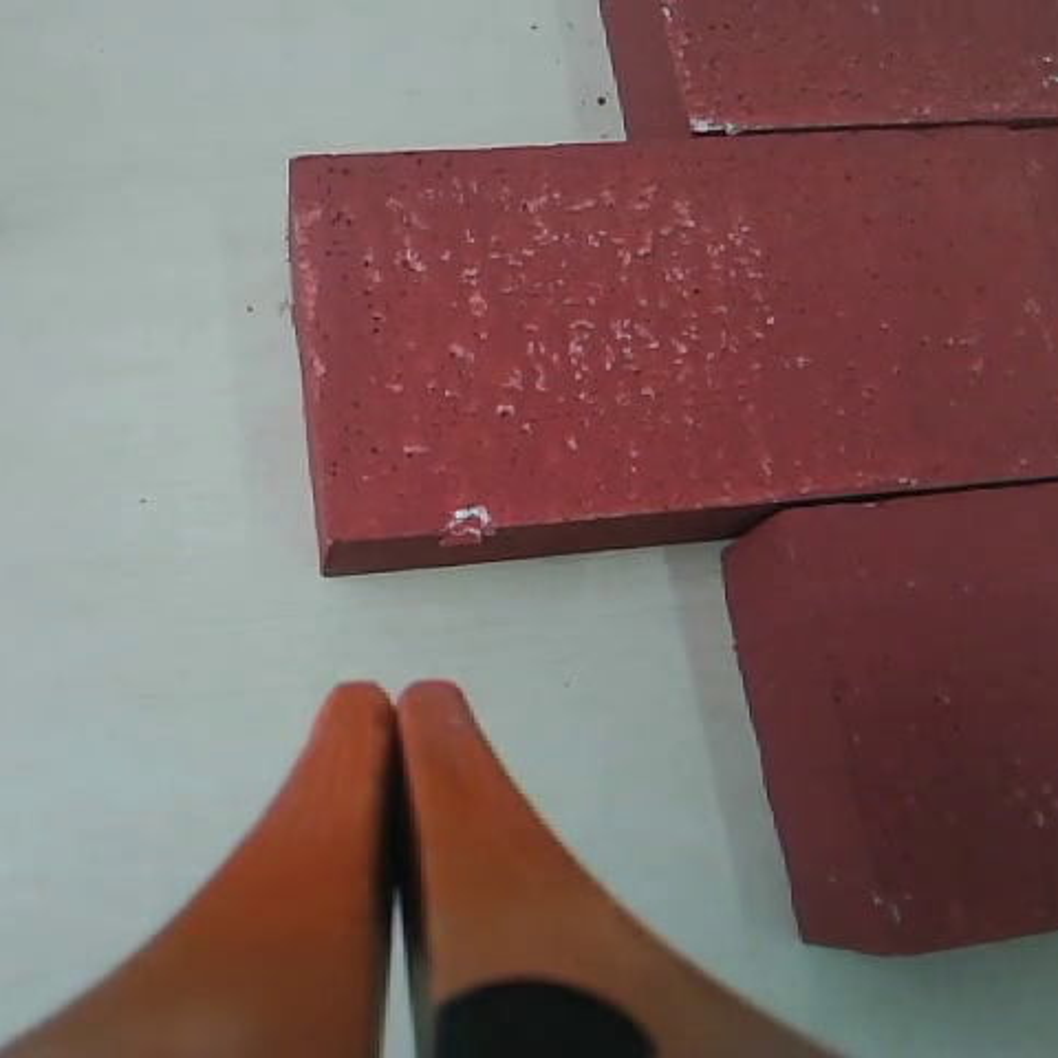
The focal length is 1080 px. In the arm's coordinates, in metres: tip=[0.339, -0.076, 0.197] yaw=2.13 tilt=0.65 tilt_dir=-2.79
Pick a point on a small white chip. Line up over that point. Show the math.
Small white chip: at (468, 523)
Spot straight below the gripper: (273, 778)
Offset right in the picture ~ 0.048 m
Offset up in the picture ~ 0.068 m
Picture right, in the arm's axes = (cos(yaw), sin(yaw)) = (cos(2.13), sin(2.13)) = (-0.531, 0.848)
Picture up, in the arm's axes = (-sin(yaw), cos(yaw)) = (-0.848, -0.531)
Move = offset right * picture right + offset up * picture up = 0.048 * (-0.531, 0.848) + 0.068 * (-0.848, -0.531) = (-0.083, 0.005) m
Goal = tip + move = (0.339, -0.076) + (-0.083, 0.005) = (0.256, -0.071) m
Distance to move = sqrt((-0.083)**2 + 0.005**2) = 0.083 m
Lined up to begin with (within 0.02 m)? 0.083 >= 0.02, so no
